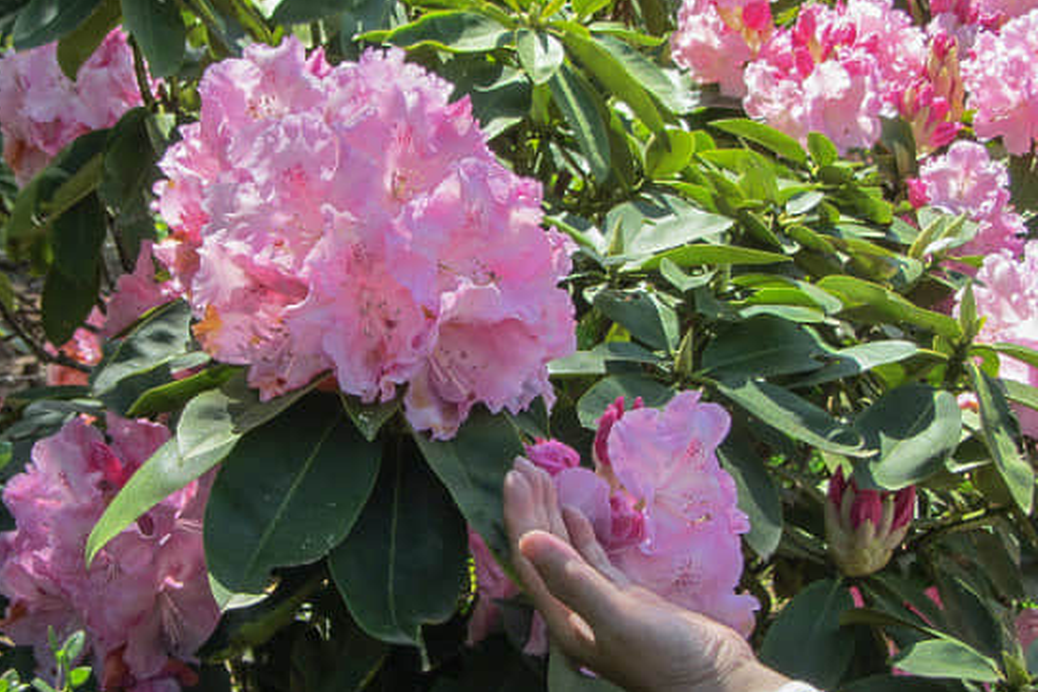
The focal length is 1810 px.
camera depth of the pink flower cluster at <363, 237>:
843 millimetres
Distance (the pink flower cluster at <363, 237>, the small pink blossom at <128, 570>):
240 millimetres
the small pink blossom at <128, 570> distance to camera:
955 millimetres
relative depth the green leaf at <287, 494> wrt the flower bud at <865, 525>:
-222 millimetres
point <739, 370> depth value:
1047 millimetres
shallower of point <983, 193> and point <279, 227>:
point <279, 227>
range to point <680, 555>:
892 millimetres
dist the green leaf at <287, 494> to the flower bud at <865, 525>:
402 millimetres
